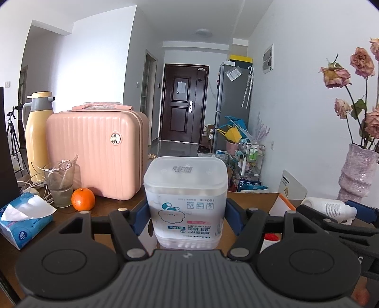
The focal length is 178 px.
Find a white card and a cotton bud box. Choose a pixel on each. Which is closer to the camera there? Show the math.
White card: at (292, 187), depth ≈ 118.9 cm
Cotton bud box: at (186, 201), depth ≈ 12.1 cm
Depths: 12.1 < 118.9
Closer: cotton bud box
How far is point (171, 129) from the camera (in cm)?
480.5
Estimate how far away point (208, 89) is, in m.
4.400
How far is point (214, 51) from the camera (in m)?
3.945
